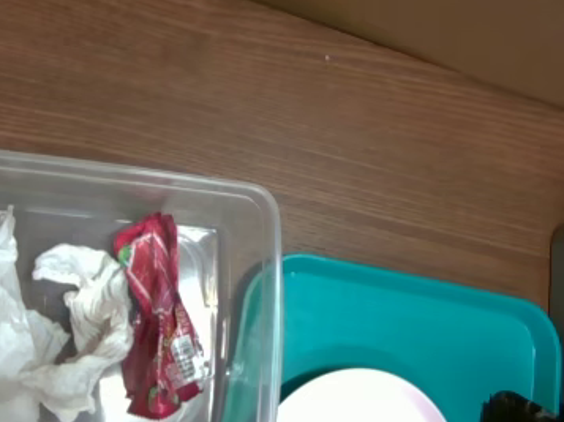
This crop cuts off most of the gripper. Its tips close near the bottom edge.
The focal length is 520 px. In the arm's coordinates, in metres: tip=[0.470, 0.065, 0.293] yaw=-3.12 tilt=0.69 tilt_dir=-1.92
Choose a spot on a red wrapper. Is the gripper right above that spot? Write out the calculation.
Red wrapper: pixel (165, 362)
Spot straight below the gripper: (127, 346)
Gap right in the picture ≈ 0.026 m
Gap up in the picture ≈ -0.011 m
Picture right, in the arm's axes = (cos(yaw), sin(yaw)) = (cos(-3.12), sin(-3.12)) = (-1.000, -0.022)
Picture up, in the arm's axes = (-sin(yaw), cos(yaw)) = (0.022, -1.000)
Move = gap right * picture right + gap up * picture up = 0.026 * (-1.000, -0.022) + (-0.011) * (0.022, -1.000) = (-0.026, 0.010) m
Goal = tip + move = (0.470, 0.065) + (-0.026, 0.010) = (0.444, 0.075) m
Length of the move = sqrt((-0.026)^2 + 0.010^2) = 0.028 m
Lined up (within 0.02 m)? 0.028 >= 0.02, so no
